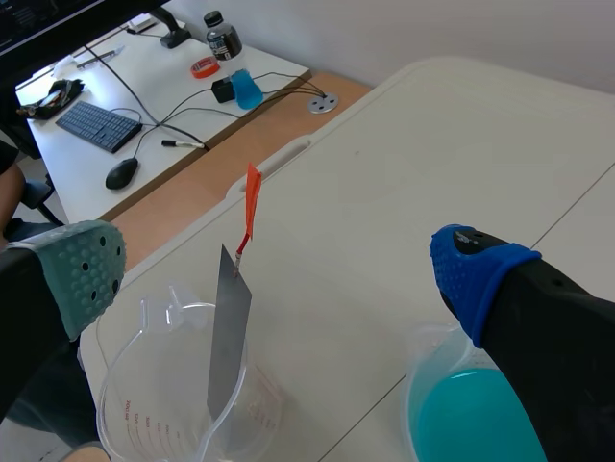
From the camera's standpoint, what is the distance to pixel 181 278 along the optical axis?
0.37 metres

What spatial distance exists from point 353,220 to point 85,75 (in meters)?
1.48

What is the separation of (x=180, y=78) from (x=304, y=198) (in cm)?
95.8

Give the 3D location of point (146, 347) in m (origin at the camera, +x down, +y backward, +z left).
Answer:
(0.078, -0.244, 0.109)

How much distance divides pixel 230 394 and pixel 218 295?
58mm

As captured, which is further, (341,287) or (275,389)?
(341,287)

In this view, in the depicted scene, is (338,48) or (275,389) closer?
(275,389)

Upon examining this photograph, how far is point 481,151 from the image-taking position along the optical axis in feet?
1.21

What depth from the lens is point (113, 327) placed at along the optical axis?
1.173ft

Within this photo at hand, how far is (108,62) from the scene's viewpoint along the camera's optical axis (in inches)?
55.92

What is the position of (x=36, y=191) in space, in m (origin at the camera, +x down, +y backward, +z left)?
(-0.113, -1.121, 0.837)

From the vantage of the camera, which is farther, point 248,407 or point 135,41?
point 135,41

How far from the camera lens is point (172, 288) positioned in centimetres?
36.7

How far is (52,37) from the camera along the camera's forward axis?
1.03 m

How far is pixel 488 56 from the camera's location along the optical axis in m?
0.59

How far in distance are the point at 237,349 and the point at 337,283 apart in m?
0.14

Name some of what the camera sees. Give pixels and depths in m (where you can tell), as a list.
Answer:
- thin grey metal plate (229, 332): 0.209 m
- clear plastic beaker (145, 386)

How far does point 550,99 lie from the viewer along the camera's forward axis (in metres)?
0.39
